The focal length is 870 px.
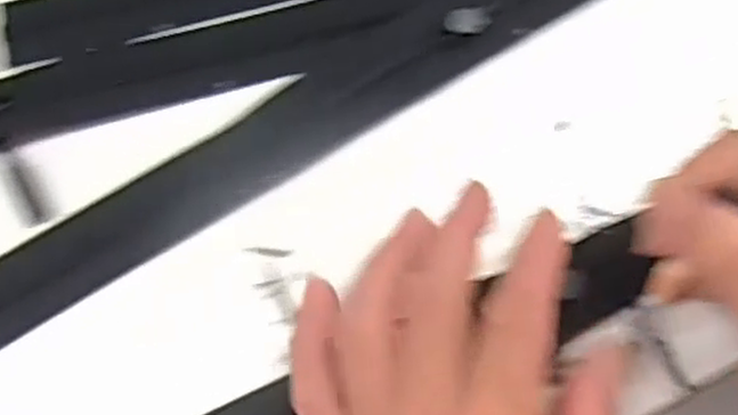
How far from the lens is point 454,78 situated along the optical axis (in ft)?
1.109

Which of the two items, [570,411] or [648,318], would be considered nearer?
[570,411]

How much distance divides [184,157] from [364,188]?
7.1cm

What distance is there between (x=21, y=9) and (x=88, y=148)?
0.070 meters

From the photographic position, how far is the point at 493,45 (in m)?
0.342

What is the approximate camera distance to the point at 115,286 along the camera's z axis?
12.49 inches

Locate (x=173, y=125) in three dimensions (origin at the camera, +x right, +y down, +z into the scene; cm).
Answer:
(-7.5, -3.2, 33.7)

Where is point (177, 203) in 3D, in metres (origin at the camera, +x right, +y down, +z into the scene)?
(-0.072, -0.002, 0.332)

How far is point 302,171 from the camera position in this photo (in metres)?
0.330

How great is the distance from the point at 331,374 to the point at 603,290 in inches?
4.26

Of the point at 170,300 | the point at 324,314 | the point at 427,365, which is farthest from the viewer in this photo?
the point at 170,300

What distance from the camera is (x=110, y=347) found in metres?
0.313

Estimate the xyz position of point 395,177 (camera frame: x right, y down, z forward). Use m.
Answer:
(0.010, -0.011, 0.327)

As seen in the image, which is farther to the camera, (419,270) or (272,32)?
(272,32)

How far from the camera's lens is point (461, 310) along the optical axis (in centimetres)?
26.6

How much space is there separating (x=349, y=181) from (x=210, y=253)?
0.057 meters

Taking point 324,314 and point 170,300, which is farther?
point 170,300

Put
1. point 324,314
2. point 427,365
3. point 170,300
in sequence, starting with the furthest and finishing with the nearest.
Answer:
point 170,300 > point 324,314 > point 427,365

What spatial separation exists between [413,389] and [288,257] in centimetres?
8.6

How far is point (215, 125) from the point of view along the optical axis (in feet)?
1.104

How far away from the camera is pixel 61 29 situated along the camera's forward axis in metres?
0.349

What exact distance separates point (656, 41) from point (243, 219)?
0.579 ft

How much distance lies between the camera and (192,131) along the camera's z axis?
336 mm
